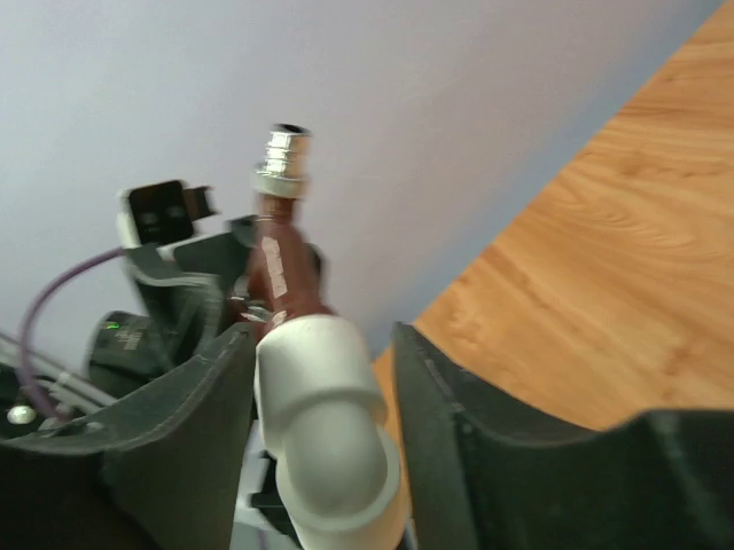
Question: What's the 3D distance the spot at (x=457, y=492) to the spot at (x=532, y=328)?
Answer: 49.5 cm.

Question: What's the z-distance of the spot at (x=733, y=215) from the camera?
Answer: 45.0 cm.

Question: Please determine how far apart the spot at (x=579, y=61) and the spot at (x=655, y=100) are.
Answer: 11.3 cm.

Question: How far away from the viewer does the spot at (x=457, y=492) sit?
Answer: 7.6 cm.

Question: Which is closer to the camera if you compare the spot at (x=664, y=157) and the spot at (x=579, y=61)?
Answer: The spot at (x=664, y=157).

